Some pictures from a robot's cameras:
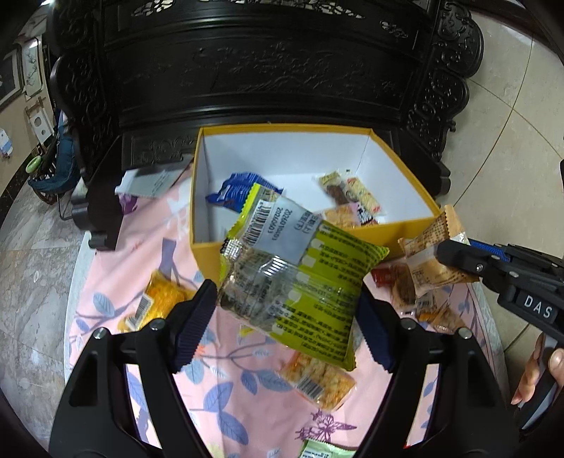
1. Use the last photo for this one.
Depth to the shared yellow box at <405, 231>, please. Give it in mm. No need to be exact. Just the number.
245
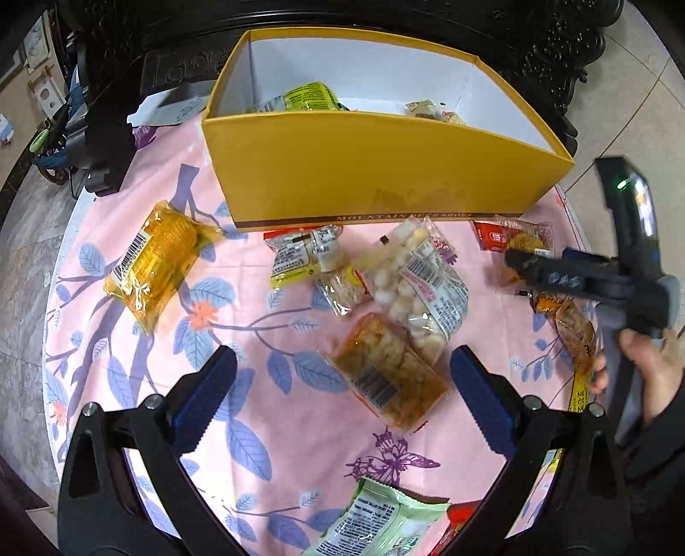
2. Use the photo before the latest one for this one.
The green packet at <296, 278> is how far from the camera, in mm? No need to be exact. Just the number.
101
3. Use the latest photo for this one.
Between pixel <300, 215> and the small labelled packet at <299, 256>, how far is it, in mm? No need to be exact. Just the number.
48
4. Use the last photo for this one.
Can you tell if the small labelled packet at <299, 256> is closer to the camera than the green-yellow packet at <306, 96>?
Yes
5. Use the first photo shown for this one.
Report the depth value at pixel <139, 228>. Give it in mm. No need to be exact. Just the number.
316
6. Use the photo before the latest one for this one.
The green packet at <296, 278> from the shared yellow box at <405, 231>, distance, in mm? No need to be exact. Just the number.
210
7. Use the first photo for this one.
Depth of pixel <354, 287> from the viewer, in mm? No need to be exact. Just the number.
98
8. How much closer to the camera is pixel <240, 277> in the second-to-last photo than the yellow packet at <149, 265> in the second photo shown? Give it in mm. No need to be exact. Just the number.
58
